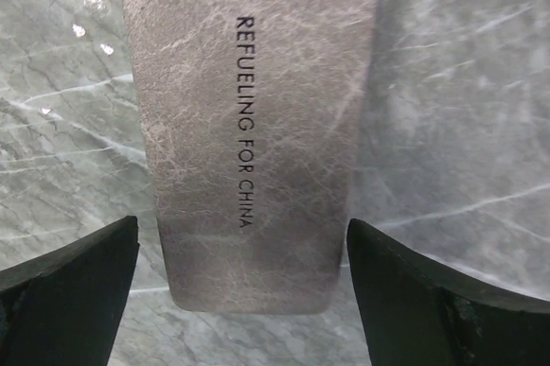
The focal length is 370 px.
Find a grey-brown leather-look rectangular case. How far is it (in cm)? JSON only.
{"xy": [252, 46], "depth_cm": 9.8}
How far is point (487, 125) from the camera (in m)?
0.143
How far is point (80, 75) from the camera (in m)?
0.137
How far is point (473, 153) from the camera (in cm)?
14.9
